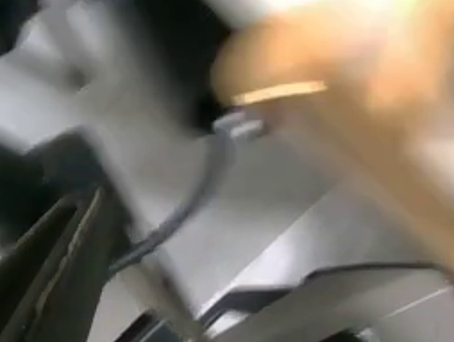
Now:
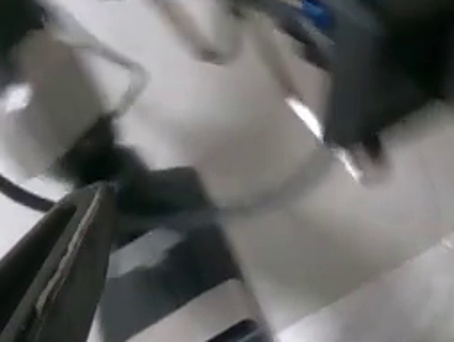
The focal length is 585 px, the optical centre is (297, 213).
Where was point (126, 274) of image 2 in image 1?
hidden
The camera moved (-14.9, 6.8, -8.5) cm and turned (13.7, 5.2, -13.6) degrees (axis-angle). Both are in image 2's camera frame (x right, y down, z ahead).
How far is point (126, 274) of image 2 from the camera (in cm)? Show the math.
In image 1: hidden, so can't triangulate
Depth by eye ≈ 61.4 cm
